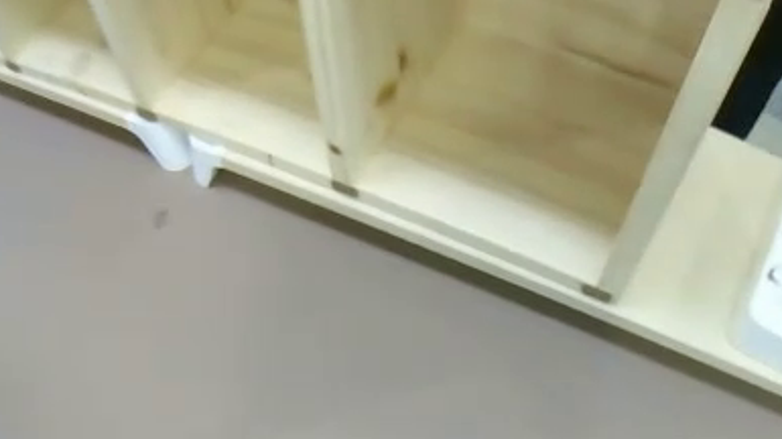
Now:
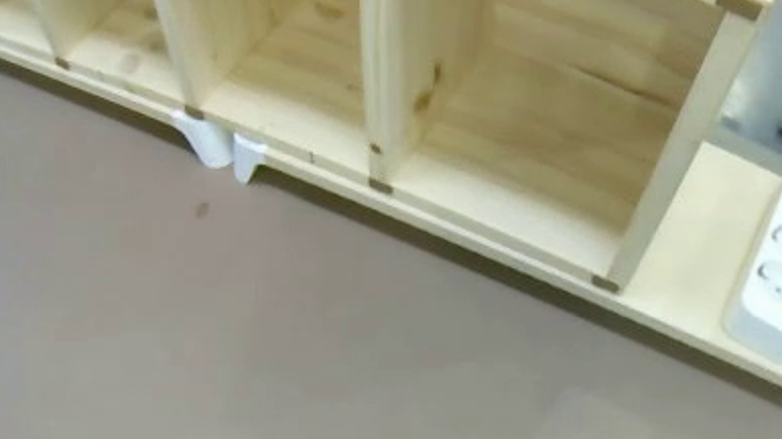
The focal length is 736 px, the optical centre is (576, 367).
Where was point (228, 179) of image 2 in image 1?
[188, 183]
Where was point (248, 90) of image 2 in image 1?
[203, 86]
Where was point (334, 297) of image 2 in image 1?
[300, 312]
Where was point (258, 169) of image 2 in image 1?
[218, 172]
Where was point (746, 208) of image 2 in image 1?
[754, 202]
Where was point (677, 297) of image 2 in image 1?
[677, 305]
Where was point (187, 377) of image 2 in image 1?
[146, 404]
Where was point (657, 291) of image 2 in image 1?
[655, 300]
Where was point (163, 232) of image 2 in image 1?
[120, 245]
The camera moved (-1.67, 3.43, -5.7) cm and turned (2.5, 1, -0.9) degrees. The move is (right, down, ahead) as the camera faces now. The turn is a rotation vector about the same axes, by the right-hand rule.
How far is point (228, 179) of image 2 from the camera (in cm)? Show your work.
In image 1: (188, 183)
Lens distortion: too large to triangulate
Depth ≈ 58.9 cm
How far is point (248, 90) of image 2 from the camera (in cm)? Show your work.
In image 1: (203, 86)
Lens distortion: too large to triangulate
Depth ≈ 55.1 cm
